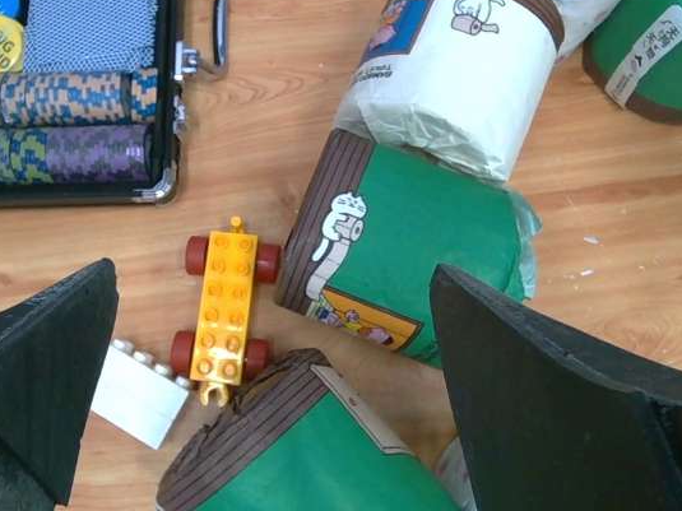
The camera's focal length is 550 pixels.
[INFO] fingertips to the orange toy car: 20.9cm
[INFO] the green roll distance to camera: 25.6cm
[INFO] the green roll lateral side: Right
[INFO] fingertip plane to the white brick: 4.3cm
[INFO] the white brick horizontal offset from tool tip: Left: 8.4cm
